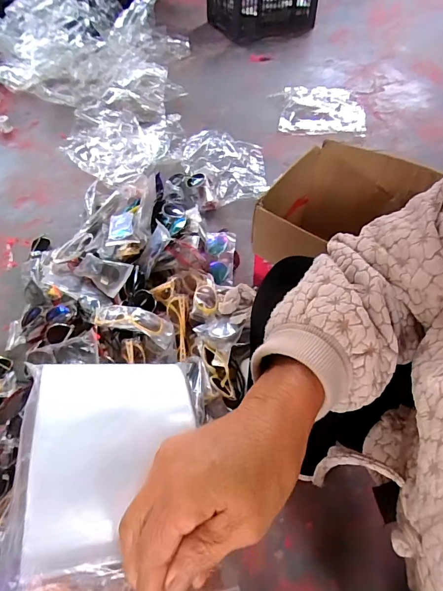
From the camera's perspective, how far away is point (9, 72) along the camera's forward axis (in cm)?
151.8

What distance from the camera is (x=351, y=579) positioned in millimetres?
601

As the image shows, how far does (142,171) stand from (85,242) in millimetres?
276

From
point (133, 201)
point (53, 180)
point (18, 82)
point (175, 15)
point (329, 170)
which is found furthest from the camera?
point (175, 15)

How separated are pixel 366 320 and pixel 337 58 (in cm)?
213.0

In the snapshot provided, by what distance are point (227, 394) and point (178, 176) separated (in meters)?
0.729

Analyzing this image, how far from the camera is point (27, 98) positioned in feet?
4.829

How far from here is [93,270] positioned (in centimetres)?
86.1

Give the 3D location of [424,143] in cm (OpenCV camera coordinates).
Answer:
(79.3, -59.4, 148.4)

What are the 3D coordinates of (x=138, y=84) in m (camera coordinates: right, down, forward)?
(-0.307, -0.782, 1.403)

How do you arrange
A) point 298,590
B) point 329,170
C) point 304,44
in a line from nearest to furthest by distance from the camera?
point 298,590, point 329,170, point 304,44

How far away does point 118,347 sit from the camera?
783mm

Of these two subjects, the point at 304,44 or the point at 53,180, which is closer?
the point at 53,180

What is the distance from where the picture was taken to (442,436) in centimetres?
20.8

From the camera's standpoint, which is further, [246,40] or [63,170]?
[246,40]

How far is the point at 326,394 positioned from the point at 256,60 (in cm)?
200.4

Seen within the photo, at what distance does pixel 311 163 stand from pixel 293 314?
678 millimetres

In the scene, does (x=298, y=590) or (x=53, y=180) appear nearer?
(x=298, y=590)

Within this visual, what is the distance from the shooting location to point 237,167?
116.7cm

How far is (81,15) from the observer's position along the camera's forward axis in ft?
4.689

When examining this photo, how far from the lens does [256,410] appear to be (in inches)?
9.02

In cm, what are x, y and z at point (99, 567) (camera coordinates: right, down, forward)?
(-7.1, 15.9, 22.1)

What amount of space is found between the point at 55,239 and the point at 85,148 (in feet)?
1.080
